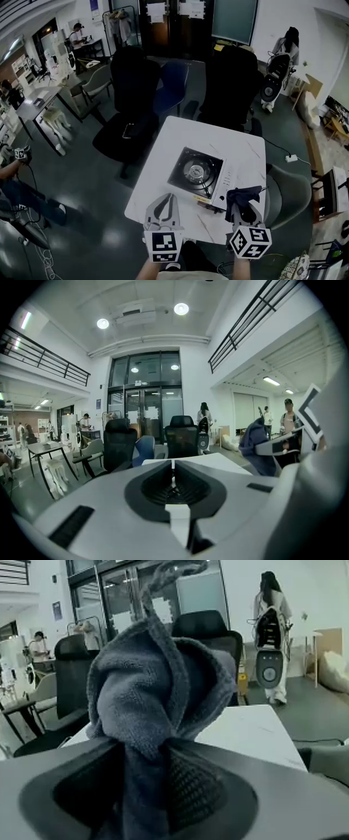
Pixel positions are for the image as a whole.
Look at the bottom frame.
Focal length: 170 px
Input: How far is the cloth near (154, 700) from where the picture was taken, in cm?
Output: 9.5 centimetres
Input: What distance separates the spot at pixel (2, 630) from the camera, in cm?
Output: 370.0 centimetres
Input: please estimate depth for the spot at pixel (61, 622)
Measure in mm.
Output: 3210 millimetres
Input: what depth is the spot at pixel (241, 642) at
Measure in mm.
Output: 1021 millimetres
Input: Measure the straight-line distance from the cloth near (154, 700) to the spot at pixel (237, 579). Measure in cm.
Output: 319.2 centimetres
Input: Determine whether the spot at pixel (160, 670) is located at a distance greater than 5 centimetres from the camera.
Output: yes
